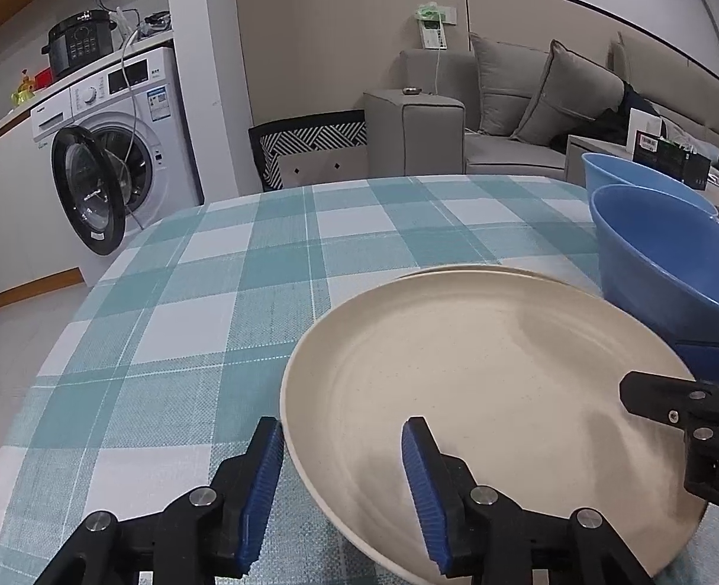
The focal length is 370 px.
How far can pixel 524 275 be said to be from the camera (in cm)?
21.6

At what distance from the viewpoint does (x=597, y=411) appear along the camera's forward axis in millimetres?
154

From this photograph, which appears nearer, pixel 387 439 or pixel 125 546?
pixel 125 546

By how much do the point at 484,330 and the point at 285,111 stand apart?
165.0 centimetres

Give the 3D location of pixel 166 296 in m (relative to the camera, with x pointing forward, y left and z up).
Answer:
(0.291, 0.171, 0.001)

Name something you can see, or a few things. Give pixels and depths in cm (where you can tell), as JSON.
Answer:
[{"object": "washing machine", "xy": [118, 149], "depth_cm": 97.7}, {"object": "sofa", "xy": [532, 108], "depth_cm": 117.7}, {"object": "cream plate", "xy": [491, 380], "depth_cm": 17.9}, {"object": "teal checked cloth", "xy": [266, 262], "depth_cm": 32.5}, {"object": "large blue bowl", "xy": [680, 273]}]

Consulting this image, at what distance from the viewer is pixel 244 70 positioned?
1.373m

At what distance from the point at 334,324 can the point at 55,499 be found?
0.195 meters

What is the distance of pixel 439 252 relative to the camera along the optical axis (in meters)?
0.321

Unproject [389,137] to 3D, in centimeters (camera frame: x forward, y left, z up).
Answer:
(108.8, -9.9, 49.8)

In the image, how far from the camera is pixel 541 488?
0.126 metres

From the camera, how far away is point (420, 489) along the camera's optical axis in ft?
0.291

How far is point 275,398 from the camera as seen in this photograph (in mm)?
192

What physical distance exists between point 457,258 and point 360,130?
1.502 metres

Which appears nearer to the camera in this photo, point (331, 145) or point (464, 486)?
point (464, 486)

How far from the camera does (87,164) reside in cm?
93.6

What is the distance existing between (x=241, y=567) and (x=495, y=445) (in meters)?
0.127

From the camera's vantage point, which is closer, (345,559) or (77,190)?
(345,559)
